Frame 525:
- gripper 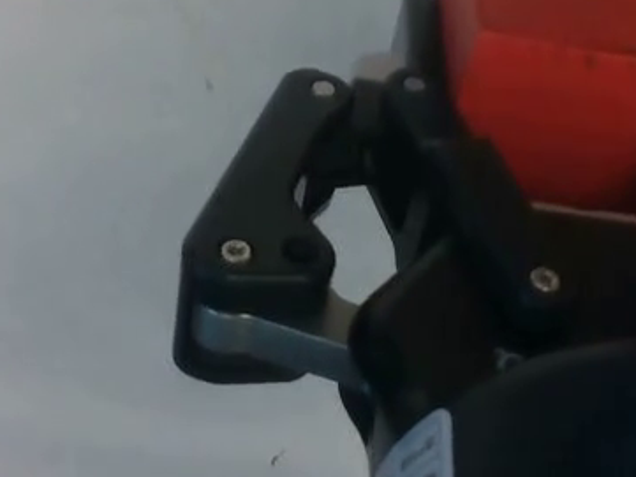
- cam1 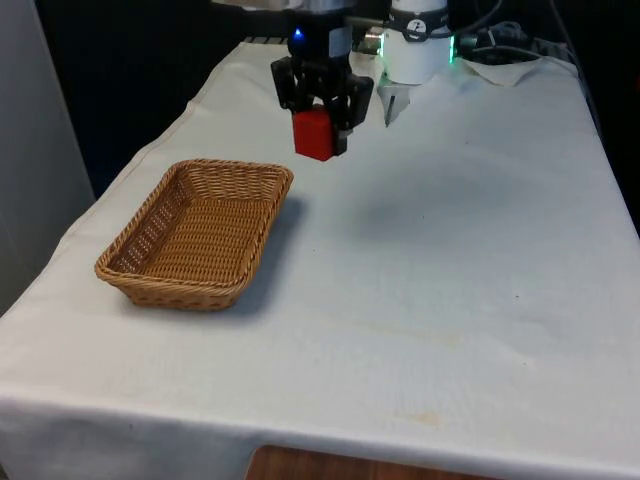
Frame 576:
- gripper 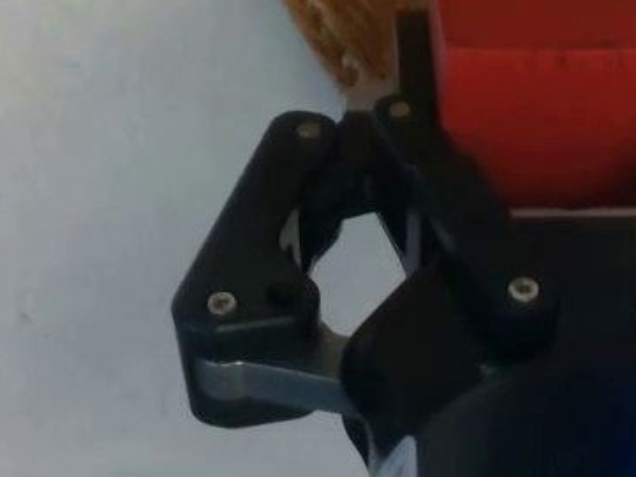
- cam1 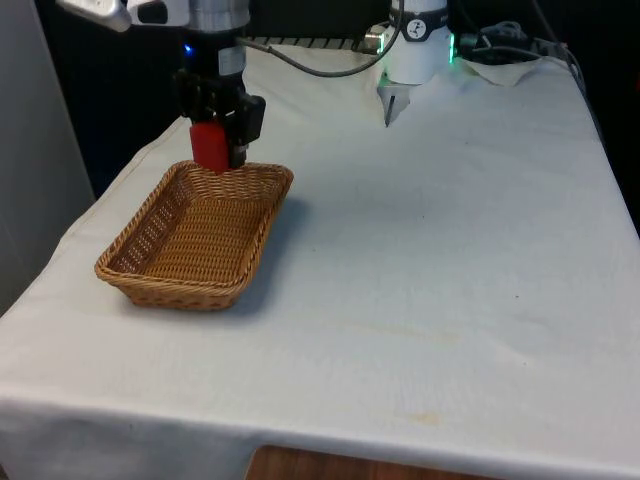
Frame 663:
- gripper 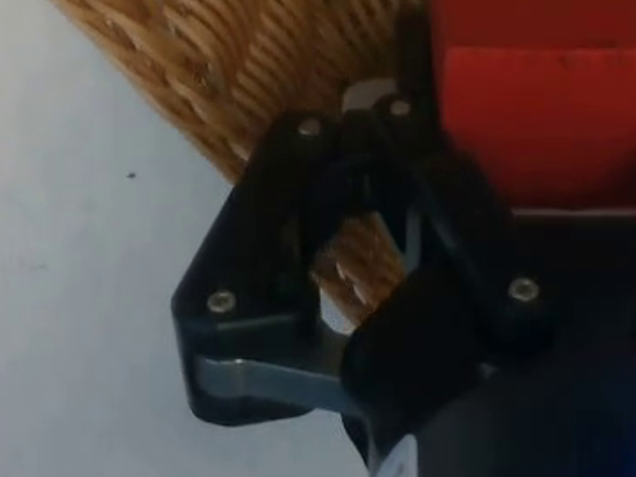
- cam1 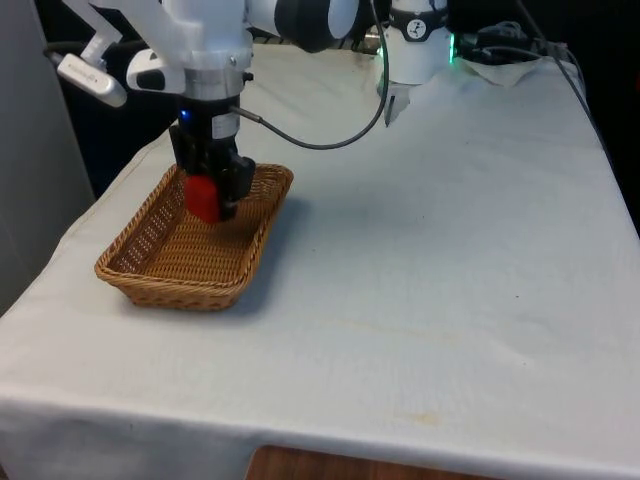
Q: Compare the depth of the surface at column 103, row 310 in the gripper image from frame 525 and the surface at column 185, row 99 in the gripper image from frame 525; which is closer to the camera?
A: The surface at column 185, row 99 in the gripper image from frame 525
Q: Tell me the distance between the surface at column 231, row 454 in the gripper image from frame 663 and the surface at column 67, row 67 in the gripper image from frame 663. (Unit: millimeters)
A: 185 millimeters
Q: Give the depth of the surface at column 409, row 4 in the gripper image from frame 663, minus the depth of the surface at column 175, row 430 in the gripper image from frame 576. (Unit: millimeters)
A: -251 millimeters
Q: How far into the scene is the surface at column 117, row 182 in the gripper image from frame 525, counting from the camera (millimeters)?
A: 478 millimeters
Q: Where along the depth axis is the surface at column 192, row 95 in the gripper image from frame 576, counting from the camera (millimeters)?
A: 420 millimeters
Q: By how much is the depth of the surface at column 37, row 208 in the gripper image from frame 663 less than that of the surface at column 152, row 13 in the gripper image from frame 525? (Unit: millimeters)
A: 65 millimeters
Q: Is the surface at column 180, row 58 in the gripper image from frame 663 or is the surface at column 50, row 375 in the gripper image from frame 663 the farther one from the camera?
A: The surface at column 50, row 375 in the gripper image from frame 663
